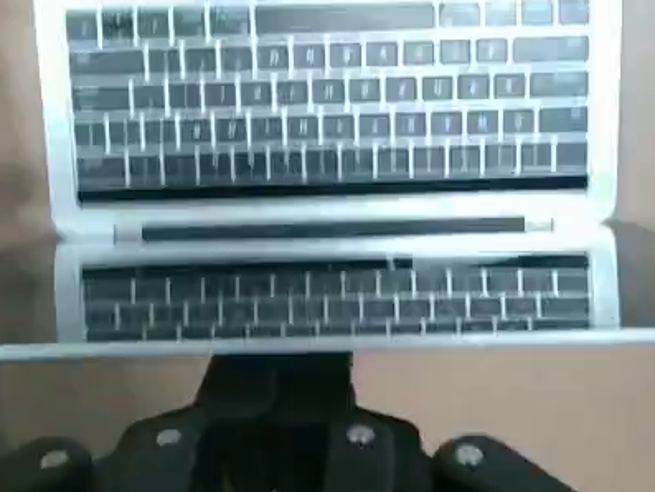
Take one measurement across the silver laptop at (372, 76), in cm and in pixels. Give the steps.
Actual span ≈ 30.5 cm
Endpoints: (42, 89), (617, 67)
Span in pixels = √((617 - 42)² + (89 - 67)²) = 575 px
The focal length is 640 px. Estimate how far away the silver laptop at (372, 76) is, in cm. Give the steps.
Distance = focal length · actual span / span in pixels = 640 · 30.5 / 575 = 33.9 cm
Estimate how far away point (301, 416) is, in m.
0.110
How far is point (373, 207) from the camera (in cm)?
34.5
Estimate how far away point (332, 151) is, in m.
0.341
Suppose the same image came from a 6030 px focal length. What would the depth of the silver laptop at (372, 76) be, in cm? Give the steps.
Distance = focal length · actual span / span in pixels = 6030 · 30.5 / 575 = 319.9 cm
